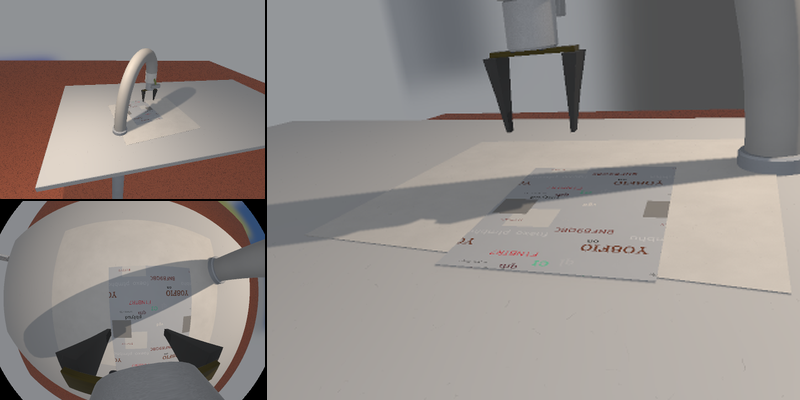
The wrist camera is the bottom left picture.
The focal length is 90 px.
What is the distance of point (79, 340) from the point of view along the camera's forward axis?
218 mm

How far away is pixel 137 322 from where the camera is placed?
21.2 centimetres

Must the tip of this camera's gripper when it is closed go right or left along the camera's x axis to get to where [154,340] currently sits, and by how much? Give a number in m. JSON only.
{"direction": "right", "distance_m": 0.049}

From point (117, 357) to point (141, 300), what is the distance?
0.168 meters

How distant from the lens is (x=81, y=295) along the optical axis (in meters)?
0.211

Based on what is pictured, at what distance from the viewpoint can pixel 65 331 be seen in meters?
0.218

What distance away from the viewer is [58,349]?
224mm

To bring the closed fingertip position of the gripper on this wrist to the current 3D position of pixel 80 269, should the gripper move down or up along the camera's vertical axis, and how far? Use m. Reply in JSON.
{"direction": "up", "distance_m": 0.128}

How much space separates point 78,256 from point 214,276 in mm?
395

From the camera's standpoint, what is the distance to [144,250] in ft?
0.669

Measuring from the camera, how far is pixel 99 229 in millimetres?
201

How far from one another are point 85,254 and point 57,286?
129mm

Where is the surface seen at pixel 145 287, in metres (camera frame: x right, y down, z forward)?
(0.030, -0.030, 0.208)

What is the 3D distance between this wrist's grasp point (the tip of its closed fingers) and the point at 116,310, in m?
0.100

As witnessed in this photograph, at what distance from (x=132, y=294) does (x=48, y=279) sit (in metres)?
0.284

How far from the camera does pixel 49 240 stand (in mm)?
204

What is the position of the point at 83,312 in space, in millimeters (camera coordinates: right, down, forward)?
(-125, 31, 214)

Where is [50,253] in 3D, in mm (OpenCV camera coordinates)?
(-297, -170, 207)

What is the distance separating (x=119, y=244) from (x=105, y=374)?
0.390 metres

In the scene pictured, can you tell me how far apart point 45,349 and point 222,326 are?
70.5cm

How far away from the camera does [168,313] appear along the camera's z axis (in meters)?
0.210

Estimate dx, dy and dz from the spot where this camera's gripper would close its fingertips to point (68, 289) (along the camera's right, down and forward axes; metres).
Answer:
(-0.185, -0.077, 0.086)
